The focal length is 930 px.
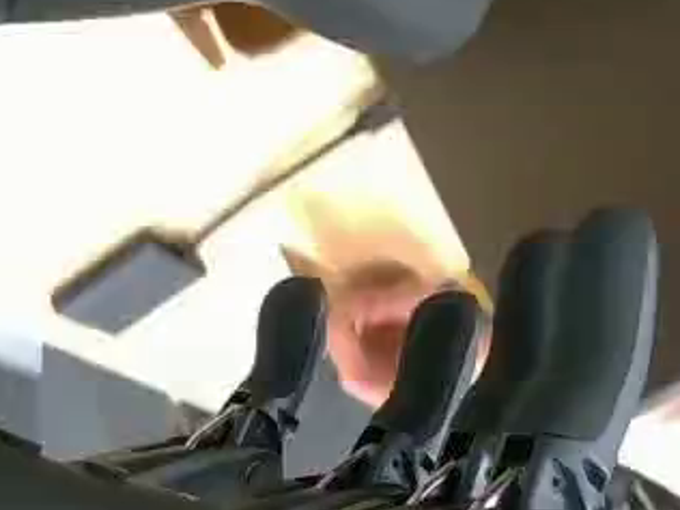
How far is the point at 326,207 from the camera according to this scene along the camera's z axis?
1.883 ft

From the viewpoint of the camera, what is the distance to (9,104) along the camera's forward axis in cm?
41.7

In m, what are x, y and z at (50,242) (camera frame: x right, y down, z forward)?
(-0.143, -0.005, 0.502)

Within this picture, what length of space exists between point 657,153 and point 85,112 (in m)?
0.250

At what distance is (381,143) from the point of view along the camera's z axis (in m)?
0.542

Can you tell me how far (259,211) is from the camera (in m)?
0.547

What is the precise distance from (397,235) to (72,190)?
227 millimetres

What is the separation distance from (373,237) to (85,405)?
1.285 m

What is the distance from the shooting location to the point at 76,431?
174.1cm

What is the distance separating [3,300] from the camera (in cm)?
52.7

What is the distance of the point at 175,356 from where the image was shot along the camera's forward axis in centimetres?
64.1

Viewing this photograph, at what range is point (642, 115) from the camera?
1.147 ft

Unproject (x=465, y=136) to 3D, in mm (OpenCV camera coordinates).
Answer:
(53, -49, 390)

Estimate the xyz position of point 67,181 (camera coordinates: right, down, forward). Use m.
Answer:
(-0.126, -0.034, 0.470)

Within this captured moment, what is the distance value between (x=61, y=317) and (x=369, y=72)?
224mm

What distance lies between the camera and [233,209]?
538 mm
